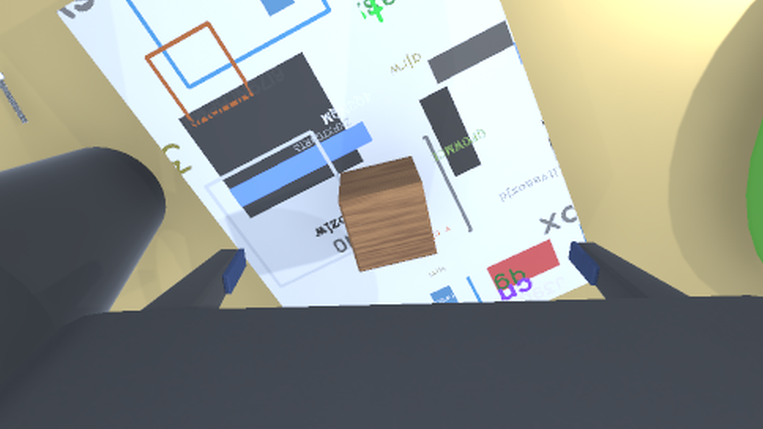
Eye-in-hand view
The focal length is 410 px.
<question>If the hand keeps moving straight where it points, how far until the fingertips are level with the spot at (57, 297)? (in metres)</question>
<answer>0.006 m</answer>
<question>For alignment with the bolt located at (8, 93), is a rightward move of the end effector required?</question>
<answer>no</answer>
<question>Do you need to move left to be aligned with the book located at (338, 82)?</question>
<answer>yes</answer>
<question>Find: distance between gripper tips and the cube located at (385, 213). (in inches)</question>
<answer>1.9 in</answer>
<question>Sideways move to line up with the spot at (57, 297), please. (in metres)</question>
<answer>left 0.113 m</answer>
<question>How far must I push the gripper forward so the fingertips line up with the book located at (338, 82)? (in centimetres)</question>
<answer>8.1 cm</answer>
